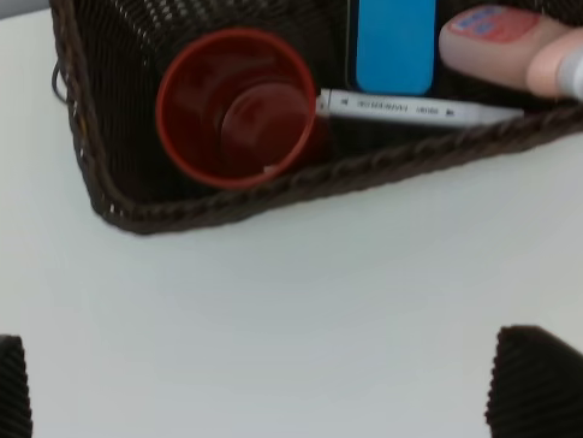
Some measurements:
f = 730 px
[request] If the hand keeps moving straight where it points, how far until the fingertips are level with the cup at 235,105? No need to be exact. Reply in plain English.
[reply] For the fingertips to be even with the cup at 235,105, the arm must advance 32 cm.
